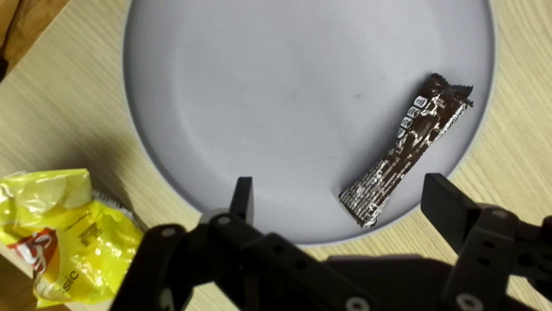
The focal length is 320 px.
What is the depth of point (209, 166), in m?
0.27
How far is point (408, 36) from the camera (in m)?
0.23
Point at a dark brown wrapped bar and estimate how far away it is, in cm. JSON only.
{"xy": [409, 147], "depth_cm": 24.0}
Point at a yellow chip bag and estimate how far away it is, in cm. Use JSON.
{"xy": [86, 233], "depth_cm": 26.2}
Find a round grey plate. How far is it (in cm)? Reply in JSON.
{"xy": [268, 107], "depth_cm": 25.0}
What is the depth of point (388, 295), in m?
0.08
